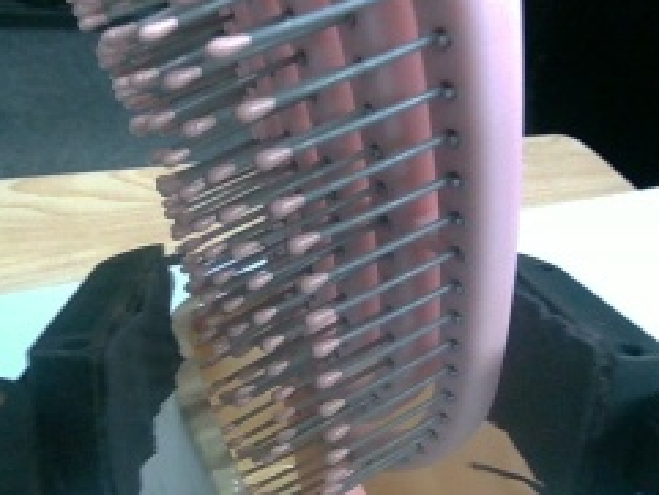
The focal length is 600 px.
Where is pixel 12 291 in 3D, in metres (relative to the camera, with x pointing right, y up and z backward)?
(-0.146, -0.020, -0.258)

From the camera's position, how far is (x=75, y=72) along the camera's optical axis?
141.9cm

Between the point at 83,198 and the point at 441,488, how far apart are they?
0.791 ft

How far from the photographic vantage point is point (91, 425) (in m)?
0.068

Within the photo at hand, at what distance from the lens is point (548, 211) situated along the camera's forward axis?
1.371ft

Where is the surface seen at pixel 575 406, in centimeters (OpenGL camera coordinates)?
(3.2, -2.1, -8.0)

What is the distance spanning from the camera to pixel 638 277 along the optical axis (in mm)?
394

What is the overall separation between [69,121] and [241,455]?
136.4 cm

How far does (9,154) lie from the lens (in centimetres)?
115.7

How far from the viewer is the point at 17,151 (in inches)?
46.15

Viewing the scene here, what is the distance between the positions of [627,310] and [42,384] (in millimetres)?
365

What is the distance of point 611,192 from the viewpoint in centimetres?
50.0

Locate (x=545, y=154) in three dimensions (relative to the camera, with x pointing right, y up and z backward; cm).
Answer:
(17.7, 7.6, -51.5)

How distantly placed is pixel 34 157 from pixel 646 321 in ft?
3.798

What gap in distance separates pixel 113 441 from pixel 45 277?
226 mm

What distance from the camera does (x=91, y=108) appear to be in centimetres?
134.6

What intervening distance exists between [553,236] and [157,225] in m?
0.250

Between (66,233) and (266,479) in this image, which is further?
(66,233)

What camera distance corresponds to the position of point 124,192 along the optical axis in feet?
1.080
